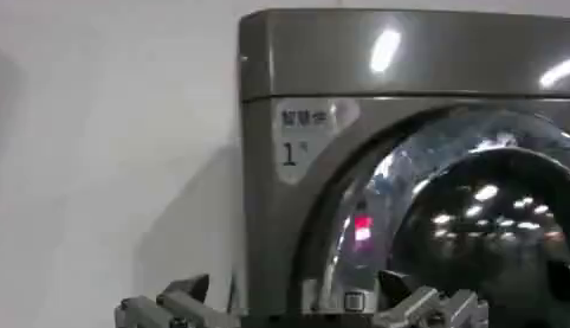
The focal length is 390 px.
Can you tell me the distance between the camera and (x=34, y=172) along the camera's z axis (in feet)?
3.932

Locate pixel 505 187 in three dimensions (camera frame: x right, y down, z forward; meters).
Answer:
(0.338, 0.037, 0.599)

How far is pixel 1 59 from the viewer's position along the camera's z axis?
1.254 meters

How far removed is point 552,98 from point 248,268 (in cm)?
55.3

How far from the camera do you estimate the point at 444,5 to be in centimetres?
160.5

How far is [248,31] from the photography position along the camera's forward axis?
0.605m

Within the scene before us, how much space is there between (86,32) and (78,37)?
3.1cm

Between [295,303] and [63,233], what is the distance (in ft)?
3.154

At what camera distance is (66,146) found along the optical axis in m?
1.232

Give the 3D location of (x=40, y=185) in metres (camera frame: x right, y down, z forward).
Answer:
(-0.758, 0.067, 1.194)

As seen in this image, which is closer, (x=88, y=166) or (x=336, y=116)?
(x=336, y=116)

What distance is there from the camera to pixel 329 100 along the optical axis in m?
0.582

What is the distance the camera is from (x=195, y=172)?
4.216 feet

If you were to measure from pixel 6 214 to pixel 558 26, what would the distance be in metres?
1.443

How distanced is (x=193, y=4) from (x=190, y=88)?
12.30 inches

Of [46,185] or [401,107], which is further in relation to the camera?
[46,185]

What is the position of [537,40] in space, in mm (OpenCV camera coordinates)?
(413, -200, 653)

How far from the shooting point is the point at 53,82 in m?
1.267

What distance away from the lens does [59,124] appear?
1242mm

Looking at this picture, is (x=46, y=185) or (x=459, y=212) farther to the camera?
(x=46, y=185)

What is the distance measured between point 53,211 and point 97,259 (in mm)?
202
